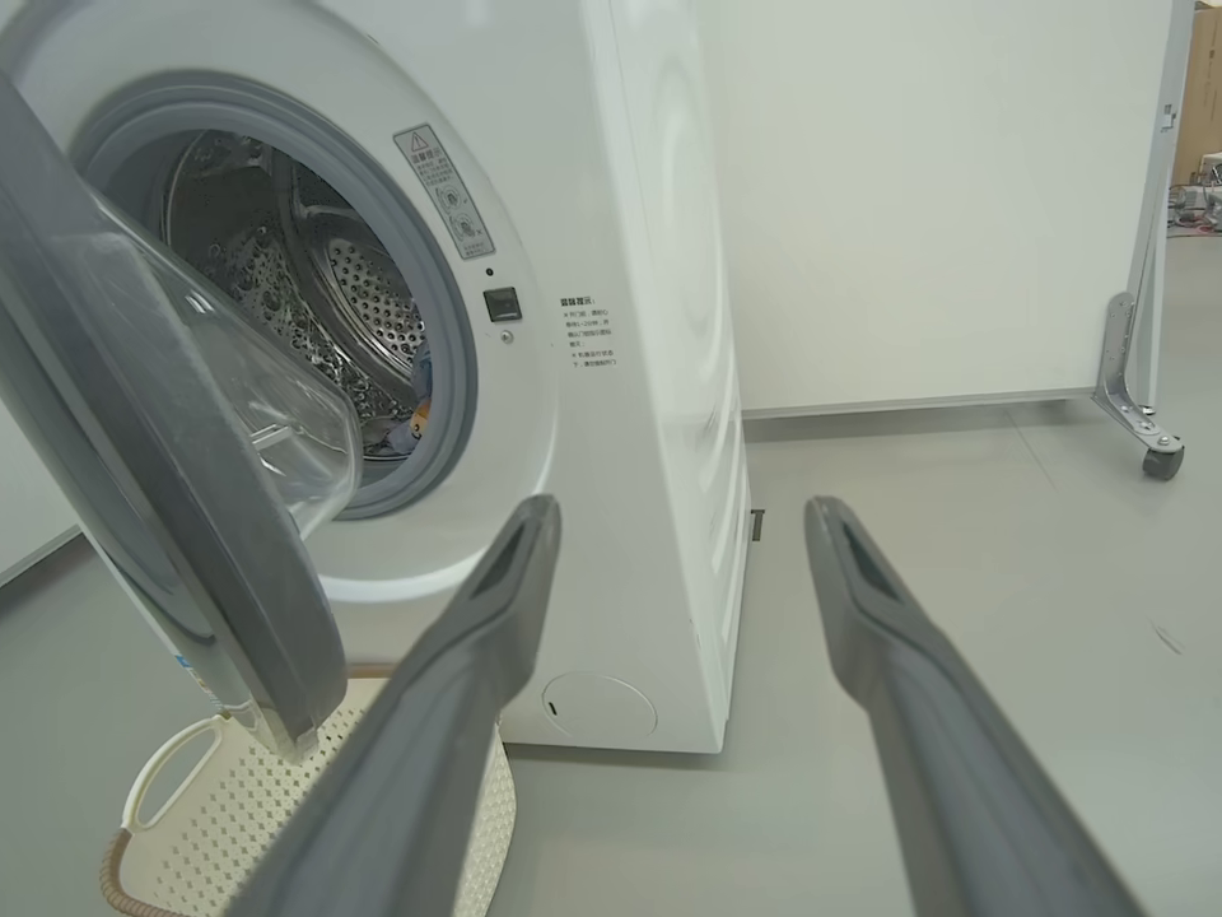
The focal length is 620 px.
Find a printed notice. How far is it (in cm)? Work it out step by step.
Pixel: (587, 322)
Edge pixels: (583, 297), (595, 369)
Size in pixels = √((595 − 583)² + (369 − 297)²) = 73 px
Real size ≈ 4.4 cm
Depth = focal length × real size / size in pixels = 620 × 4.4 / 73 = 37.4 cm
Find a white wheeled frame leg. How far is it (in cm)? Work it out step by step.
Pixel: (1164, 450)
Edge pixels: (1106, 321), (1156, 478)
Size in pixels = √((1156 − 1106)² + (478 − 321)²) = 165 px
Real size ≈ 24.5 cm
Depth = focal length × real size / size in pixels = 620 × 24.5 / 165 = 92.1 cm
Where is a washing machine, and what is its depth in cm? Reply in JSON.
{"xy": [418, 170], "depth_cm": 37.5}
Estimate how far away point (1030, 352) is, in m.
0.959
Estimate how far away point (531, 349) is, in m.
0.424
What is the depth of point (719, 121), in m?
0.855
